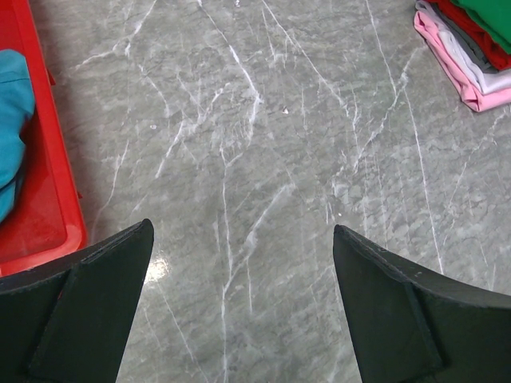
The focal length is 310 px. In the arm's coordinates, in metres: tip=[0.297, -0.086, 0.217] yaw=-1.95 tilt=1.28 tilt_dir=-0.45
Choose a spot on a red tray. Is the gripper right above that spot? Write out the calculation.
Red tray: pixel (43, 230)
Going straight down, the gripper lands at: (205, 279)
Error right in the picture ≈ -0.166 m
Error up in the picture ≈ 0.041 m
Picture right, in the arm's axes = (cos(yaw), sin(yaw)) = (cos(-1.95), sin(-1.95)) = (-0.370, -0.929)
Picture up, in the arm's axes = (-sin(yaw), cos(yaw)) = (0.929, -0.370)
Move = error right × picture right + error up × picture up = -0.166 × (-0.370, -0.929) + 0.041 × (0.929, -0.370) = (0.100, 0.139) m
Goal = tip + move = (0.297, -0.086) + (0.100, 0.139) = (0.397, 0.053) m
Length of the move = √(0.100² + 0.139²) = 0.171 m
Lined up (within 0.02 m)? 0.171 ≥ 0.02, so no
